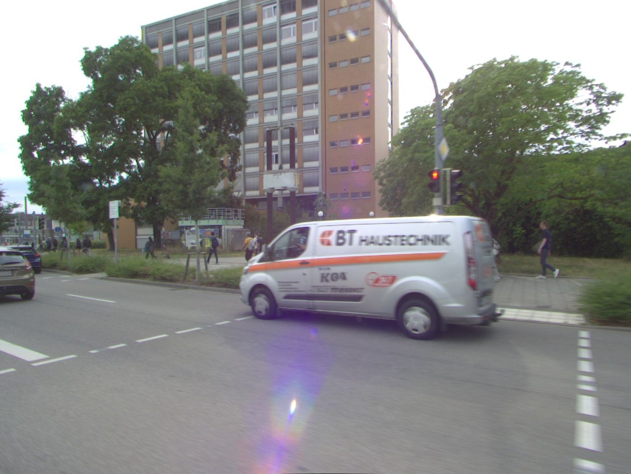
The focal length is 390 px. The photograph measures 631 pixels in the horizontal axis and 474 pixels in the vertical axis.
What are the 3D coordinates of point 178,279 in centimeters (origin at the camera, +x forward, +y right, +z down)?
(1492, -522, 156)

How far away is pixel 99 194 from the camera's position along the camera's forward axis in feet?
116

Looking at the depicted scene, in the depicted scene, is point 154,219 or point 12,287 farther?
point 154,219

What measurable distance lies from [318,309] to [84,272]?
17.2m

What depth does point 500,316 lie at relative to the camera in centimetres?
587

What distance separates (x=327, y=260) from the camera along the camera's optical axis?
711 cm

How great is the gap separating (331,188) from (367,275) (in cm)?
5013

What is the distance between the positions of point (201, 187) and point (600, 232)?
19656 mm

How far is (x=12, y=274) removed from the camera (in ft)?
33.1

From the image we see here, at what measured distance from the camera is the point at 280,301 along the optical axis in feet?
25.2

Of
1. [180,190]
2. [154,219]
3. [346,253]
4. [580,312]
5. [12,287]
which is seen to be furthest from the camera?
[154,219]

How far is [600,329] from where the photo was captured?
6.82m

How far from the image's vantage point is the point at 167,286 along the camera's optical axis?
14.3 metres

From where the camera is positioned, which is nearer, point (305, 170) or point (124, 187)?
point (124, 187)

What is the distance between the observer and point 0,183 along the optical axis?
35.1m

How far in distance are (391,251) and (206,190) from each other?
936 centimetres

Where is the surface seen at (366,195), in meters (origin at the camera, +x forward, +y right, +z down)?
(54.02, 7.24, -5.58)

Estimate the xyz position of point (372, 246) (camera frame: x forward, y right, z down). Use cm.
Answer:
(667, 99, 15)

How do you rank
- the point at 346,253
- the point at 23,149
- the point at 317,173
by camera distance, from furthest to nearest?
the point at 317,173 > the point at 23,149 > the point at 346,253

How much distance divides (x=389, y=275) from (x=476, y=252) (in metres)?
1.43

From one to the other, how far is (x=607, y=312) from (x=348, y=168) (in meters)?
49.9

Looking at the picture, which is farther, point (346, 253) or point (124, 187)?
point (124, 187)

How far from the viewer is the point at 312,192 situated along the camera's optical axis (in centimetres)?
5782
